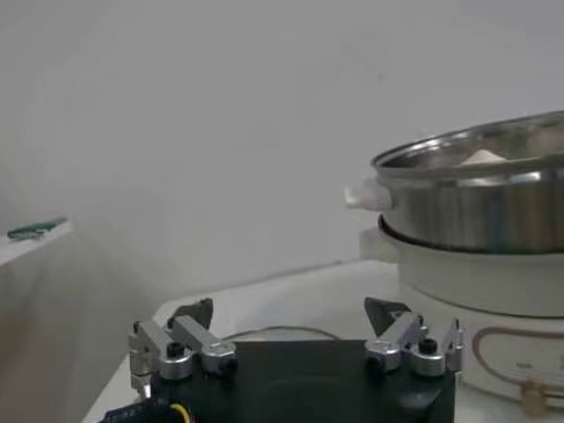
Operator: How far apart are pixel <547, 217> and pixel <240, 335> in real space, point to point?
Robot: I get 423 mm.
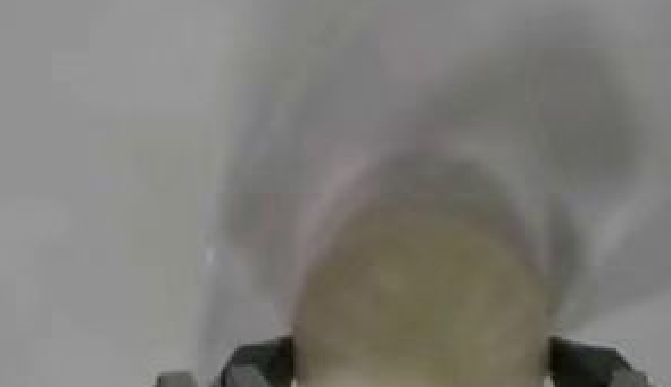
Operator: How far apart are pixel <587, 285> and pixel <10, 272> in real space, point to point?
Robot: I get 199 mm.
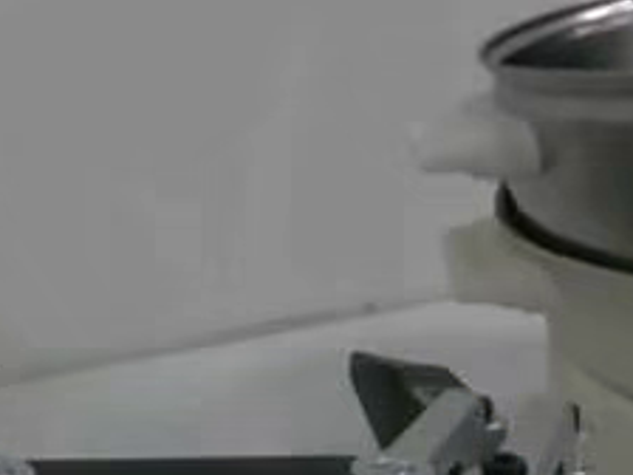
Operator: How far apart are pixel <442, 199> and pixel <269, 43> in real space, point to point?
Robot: I get 178 mm.
